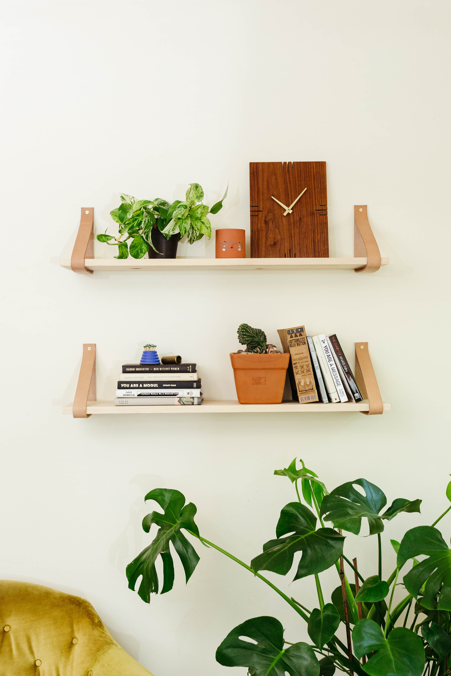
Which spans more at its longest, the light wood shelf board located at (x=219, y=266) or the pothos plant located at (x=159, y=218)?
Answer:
light wood shelf board
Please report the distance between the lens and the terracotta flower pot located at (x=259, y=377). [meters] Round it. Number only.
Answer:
1.7
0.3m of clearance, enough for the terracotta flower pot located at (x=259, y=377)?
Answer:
Yes.
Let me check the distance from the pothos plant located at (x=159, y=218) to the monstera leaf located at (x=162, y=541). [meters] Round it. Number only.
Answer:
0.9
